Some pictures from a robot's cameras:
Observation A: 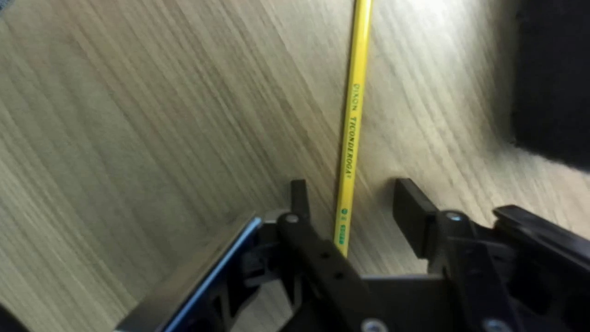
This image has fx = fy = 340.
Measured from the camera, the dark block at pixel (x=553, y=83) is 0.134 m away.
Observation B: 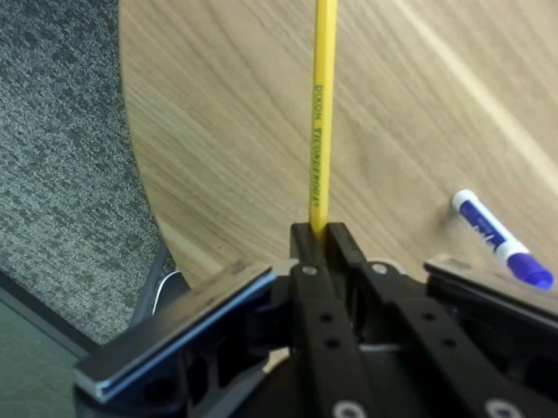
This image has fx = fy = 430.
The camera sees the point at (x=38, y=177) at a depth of 1.097 m.
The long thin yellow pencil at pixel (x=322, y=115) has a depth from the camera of 0.166 m.
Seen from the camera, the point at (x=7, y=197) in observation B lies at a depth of 1.118 m.
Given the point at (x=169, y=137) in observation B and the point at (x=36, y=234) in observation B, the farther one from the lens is the point at (x=36, y=234) in observation B.
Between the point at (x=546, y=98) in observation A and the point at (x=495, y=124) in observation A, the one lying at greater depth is the point at (x=495, y=124) in observation A.
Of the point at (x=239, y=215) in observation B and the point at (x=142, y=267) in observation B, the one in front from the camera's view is the point at (x=239, y=215) in observation B.
